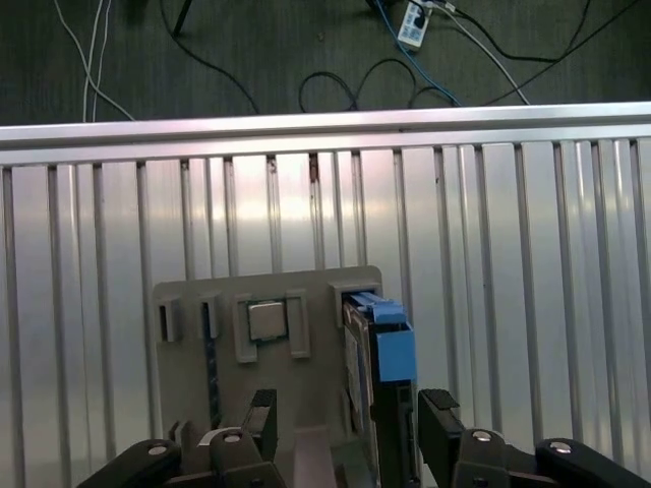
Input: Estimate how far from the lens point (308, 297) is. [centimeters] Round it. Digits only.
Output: 37
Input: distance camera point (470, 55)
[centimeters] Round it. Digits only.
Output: 127
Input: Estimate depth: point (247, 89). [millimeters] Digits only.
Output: 1230
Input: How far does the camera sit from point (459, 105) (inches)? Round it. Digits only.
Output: 50
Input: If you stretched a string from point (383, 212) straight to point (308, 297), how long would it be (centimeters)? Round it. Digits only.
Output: 11
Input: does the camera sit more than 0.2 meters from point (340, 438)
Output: Yep
